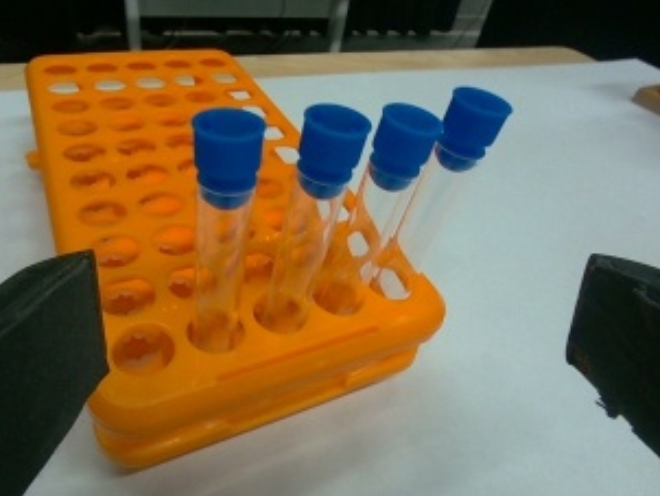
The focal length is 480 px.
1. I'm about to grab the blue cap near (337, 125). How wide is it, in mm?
15mm
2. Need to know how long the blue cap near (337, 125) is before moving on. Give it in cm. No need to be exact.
2cm
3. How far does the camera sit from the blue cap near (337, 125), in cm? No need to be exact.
11cm
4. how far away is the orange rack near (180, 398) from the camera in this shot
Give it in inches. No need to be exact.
5in
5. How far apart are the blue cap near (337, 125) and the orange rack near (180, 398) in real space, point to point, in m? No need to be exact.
0.09m
